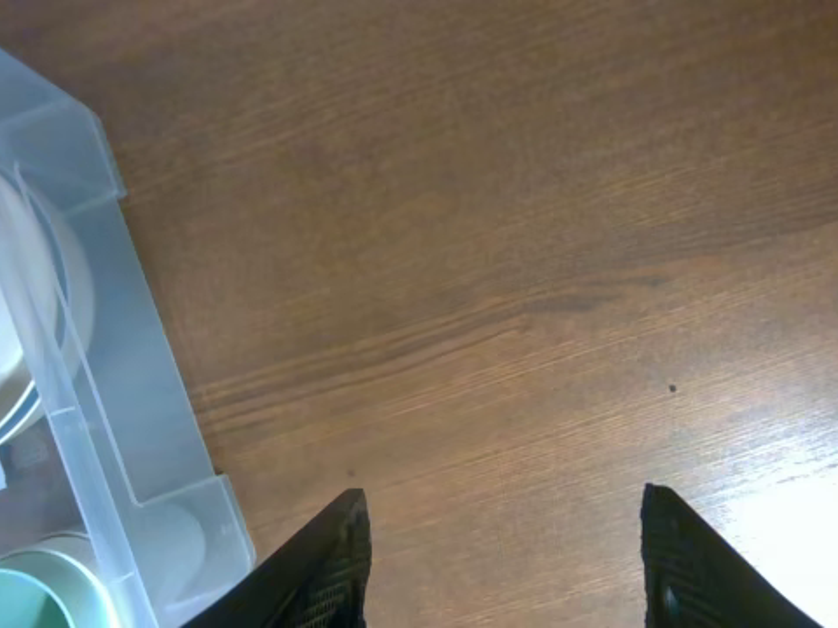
Tell me if the container @ [110, 480] is further right than the fingers. (Y/N) -> N
What's the forward offset of the container @ [110, 480] from the fingertips along the tool axis? (in centimetres) Number only. -> 13.5
